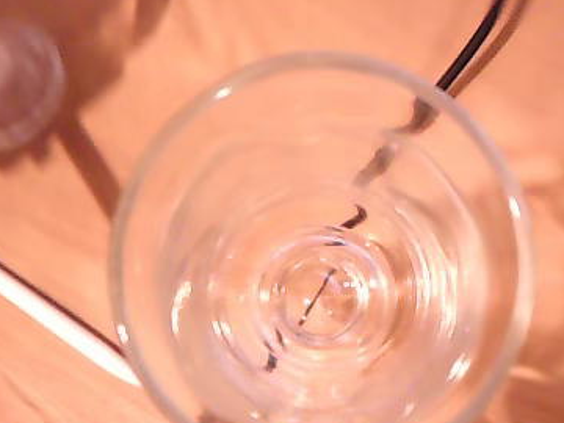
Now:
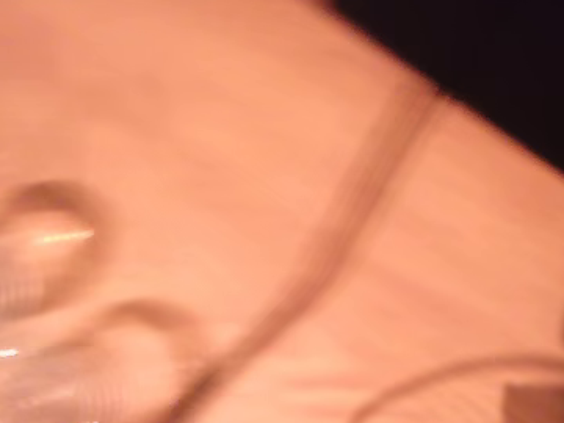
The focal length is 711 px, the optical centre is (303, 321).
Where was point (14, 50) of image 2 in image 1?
out of view
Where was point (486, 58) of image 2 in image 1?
out of view
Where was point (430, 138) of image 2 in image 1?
out of view
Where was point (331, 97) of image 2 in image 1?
out of view
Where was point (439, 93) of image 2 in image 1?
out of view
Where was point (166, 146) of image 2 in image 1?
out of view
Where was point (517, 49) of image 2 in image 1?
out of view
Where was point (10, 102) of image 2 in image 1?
out of view
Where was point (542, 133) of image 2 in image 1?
out of view
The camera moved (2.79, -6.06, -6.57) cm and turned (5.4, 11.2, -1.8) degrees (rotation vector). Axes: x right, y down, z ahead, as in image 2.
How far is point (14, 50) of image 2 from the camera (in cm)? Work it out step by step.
In image 1: out of view, so can't triangulate
Depth by eye: about 35.9 cm
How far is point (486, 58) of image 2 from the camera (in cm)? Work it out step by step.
In image 1: out of view, so can't triangulate
Depth by eye: about 33.4 cm
